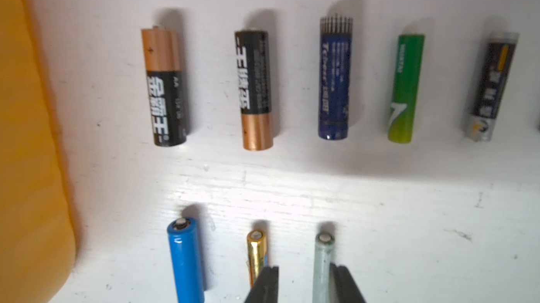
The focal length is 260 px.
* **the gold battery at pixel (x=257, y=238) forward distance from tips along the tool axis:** 1.3 inches
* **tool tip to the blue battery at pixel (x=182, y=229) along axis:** 1.4 inches
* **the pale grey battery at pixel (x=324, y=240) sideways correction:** 0.5 inches right
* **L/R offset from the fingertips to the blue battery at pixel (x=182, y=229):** 2.4 inches left
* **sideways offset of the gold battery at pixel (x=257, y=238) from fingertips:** 0.9 inches left
